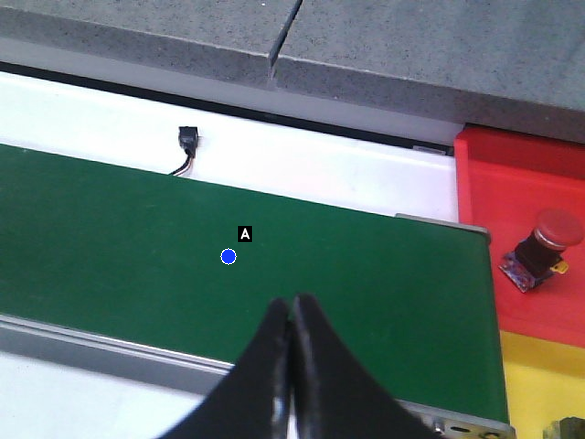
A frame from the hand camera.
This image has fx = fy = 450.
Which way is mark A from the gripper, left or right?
left
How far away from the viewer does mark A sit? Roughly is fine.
13 in
